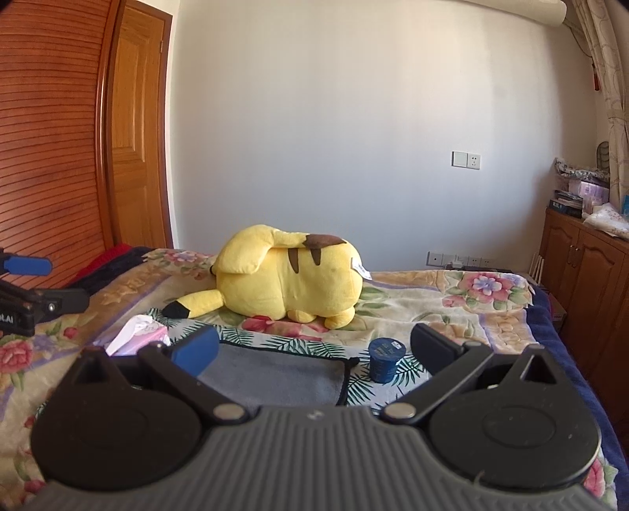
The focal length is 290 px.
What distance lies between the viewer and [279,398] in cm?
42.2

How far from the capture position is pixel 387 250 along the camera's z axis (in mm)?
1618

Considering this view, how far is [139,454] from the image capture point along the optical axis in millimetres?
37

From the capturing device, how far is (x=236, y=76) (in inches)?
57.33

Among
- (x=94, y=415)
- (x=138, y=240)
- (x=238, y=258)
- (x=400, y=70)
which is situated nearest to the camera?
(x=94, y=415)

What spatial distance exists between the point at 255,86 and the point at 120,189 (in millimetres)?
978

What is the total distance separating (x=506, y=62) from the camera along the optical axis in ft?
3.557

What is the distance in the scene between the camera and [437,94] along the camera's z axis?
1.271 metres

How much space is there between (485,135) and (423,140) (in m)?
0.361

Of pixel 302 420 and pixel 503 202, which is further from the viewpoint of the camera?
pixel 503 202

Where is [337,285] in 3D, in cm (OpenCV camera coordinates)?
(4.8, 6.4, 64.8)

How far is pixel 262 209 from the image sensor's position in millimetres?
1707

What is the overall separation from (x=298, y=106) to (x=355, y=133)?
351mm

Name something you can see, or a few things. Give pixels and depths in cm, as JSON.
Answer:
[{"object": "pink tissue pack", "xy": [138, 334], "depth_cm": 47.6}, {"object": "small dark blue cup", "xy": [385, 360], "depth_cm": 44.7}]

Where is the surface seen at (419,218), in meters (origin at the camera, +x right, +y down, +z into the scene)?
(0.568, -0.213, 1.516)

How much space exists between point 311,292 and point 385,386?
0.921 ft

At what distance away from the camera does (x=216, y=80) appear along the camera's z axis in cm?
148.6

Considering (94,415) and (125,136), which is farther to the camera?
(125,136)
